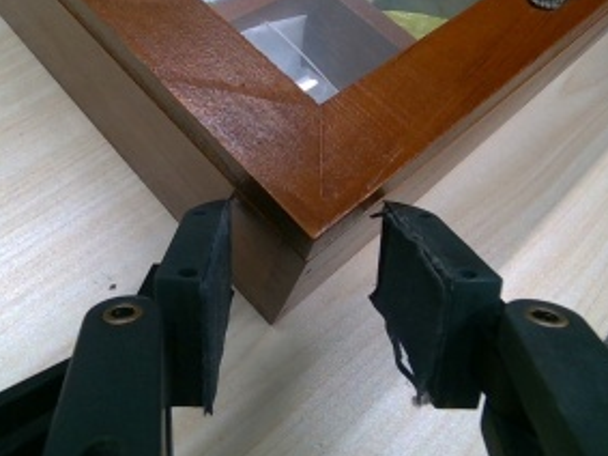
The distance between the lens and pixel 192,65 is 9 cm.
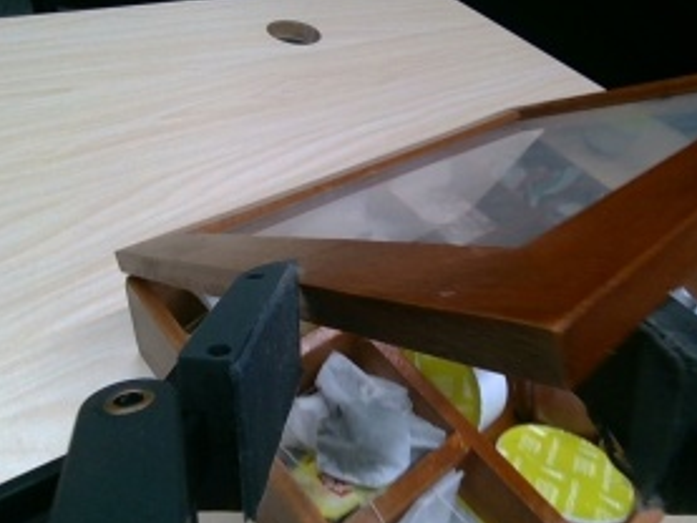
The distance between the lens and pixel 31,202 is 31 cm.
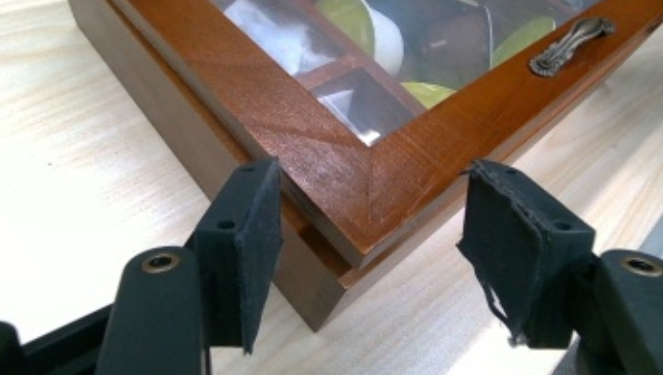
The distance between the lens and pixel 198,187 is 18 cm.
